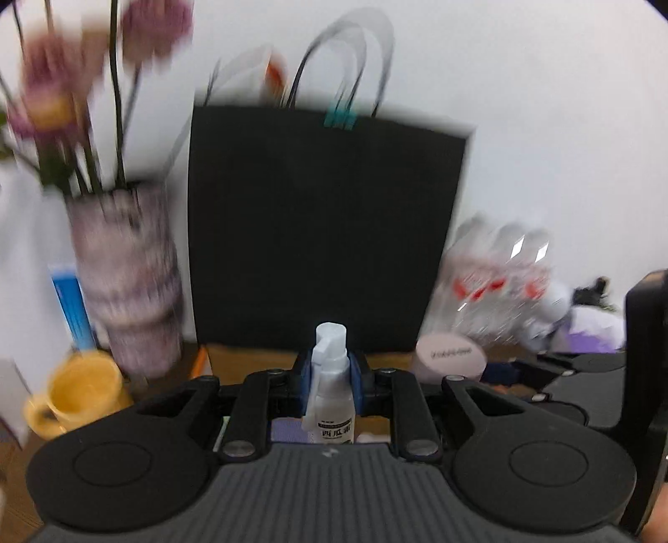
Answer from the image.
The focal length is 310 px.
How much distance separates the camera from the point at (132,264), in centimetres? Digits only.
27.6
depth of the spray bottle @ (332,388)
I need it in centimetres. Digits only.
13.2
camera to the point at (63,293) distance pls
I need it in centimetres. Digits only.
29.2
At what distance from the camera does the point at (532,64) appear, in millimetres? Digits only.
322
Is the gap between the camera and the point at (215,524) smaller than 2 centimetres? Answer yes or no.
no
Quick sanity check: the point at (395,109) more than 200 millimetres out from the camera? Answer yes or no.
yes
